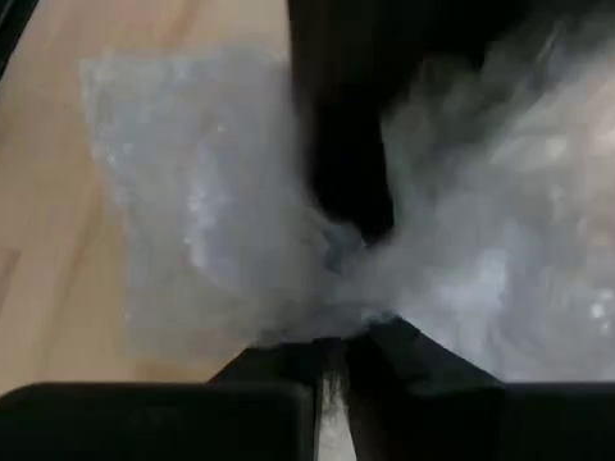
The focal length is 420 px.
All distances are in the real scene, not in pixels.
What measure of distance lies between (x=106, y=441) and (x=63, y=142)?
0.192 metres

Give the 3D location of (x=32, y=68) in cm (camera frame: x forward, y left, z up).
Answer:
(19.4, 13.1, 7.7)

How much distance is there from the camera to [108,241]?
0.618 feet

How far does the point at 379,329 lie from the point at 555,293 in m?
0.091

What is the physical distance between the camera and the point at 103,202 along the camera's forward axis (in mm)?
190

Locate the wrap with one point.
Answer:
(337, 307)

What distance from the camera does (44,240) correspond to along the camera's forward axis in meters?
0.183

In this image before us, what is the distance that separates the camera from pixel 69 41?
7.85 inches

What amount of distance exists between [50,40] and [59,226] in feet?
0.301

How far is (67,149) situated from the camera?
191mm

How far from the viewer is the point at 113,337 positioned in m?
0.182

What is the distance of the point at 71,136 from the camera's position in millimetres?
193

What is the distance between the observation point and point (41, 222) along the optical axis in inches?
7.23

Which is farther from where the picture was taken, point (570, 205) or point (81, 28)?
point (81, 28)

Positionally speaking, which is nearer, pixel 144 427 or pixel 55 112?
pixel 144 427

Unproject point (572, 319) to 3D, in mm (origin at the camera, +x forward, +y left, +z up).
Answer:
(136, -86, -29)

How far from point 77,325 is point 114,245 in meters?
0.039

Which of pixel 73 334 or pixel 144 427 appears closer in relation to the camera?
pixel 144 427
